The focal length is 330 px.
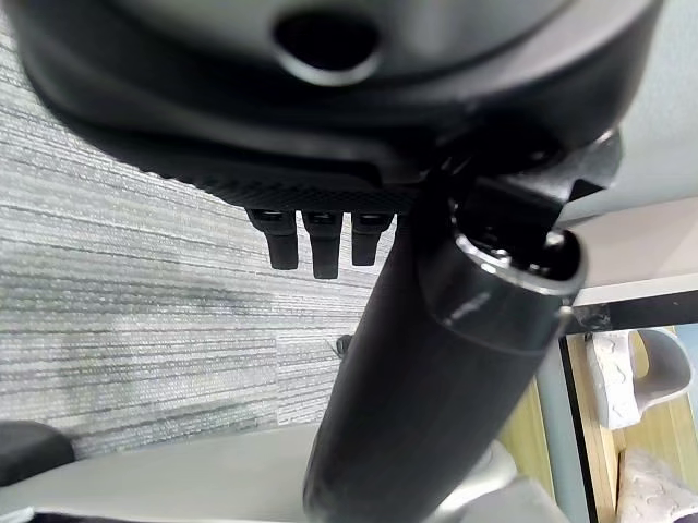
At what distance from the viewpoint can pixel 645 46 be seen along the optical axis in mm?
46

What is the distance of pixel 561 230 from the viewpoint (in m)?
0.060

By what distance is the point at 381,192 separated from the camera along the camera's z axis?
0.070 meters

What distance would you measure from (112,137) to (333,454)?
0.068 metres

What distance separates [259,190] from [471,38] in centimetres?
4.8

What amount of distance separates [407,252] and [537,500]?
12.9 centimetres

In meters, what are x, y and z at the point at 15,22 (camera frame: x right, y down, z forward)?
(-0.045, -0.032, 0.040)

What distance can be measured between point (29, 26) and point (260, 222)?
8.8 centimetres

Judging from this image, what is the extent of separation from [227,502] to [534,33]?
0.514ft

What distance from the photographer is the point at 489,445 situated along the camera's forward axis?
59 millimetres

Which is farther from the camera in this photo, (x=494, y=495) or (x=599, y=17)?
(x=494, y=495)

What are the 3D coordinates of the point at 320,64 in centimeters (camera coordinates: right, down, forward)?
(-0.6, -2.8, 4.4)

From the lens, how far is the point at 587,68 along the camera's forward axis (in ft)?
0.144

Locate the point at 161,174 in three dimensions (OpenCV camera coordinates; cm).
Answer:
(-3.8, -1.9, 6.2)

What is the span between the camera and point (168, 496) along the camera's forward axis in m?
0.126

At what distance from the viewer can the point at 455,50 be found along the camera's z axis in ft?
0.136

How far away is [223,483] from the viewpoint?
0.132m

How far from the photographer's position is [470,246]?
4.9 centimetres

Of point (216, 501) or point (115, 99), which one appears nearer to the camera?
point (115, 99)

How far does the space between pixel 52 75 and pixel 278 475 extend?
0.140 m

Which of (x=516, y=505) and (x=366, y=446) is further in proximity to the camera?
(x=516, y=505)

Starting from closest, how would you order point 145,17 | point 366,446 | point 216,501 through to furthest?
1. point 145,17
2. point 366,446
3. point 216,501

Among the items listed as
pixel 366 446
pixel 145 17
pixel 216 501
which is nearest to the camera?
pixel 145 17
